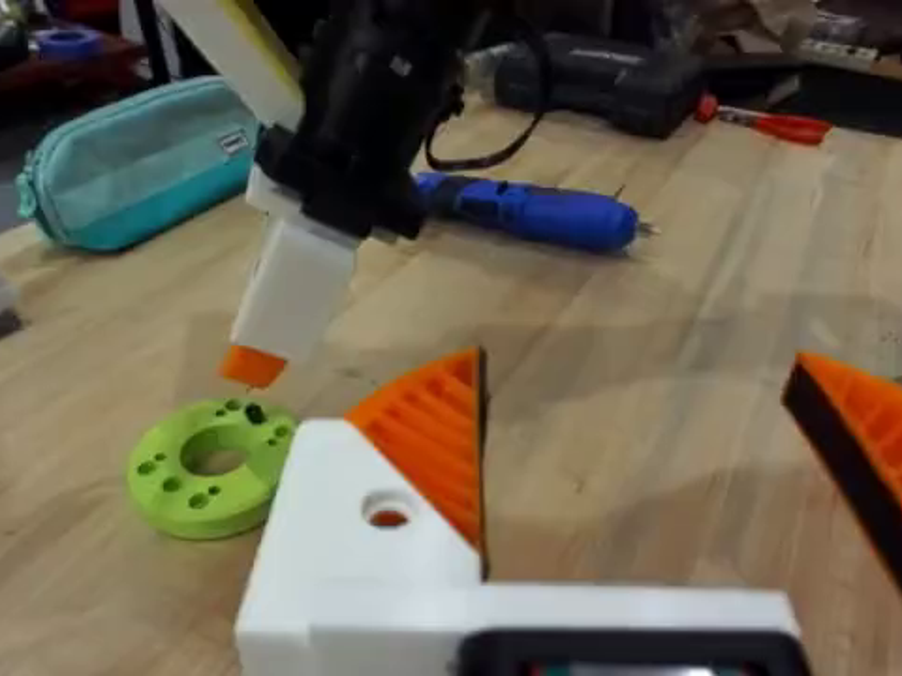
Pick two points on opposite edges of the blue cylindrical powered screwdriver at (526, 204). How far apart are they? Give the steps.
Physical span ≈ 4.6 cm
Edge pixels: (521, 238), (530, 184)
Span in pixels = √((530 - 521)² + (238 - 184)²) = 55 px
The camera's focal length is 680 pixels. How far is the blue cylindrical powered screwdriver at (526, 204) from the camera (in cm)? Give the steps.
Distance = focal length · physical span / span in pixels = 680 · 4.6 / 55 = 56.9 cm
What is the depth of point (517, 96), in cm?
85.8
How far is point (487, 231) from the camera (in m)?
0.607
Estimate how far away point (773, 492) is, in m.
0.375
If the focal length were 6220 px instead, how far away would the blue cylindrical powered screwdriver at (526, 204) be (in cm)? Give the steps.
Distance = focal length · physical span / span in pixels = 6220 · 4.6 / 55 = 520.2 cm
